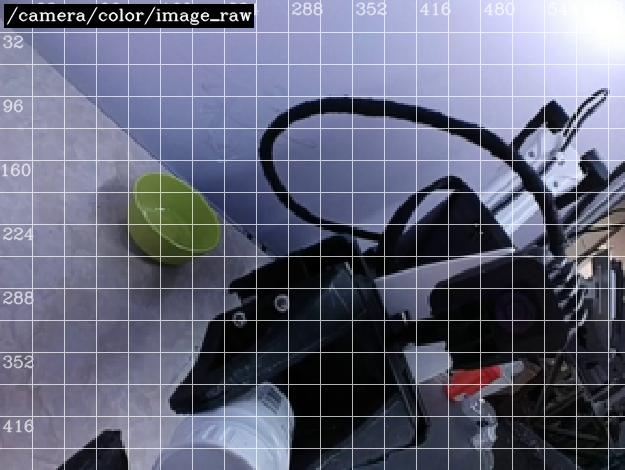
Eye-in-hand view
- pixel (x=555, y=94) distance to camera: 57.6cm
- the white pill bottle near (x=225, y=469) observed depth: 8.3cm
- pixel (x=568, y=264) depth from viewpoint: 12.2cm
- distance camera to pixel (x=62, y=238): 36.7cm
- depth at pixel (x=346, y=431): 13.5cm
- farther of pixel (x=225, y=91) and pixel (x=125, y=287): pixel (x=225, y=91)
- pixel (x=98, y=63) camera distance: 59.6cm
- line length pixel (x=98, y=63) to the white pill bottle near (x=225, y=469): 68.8cm
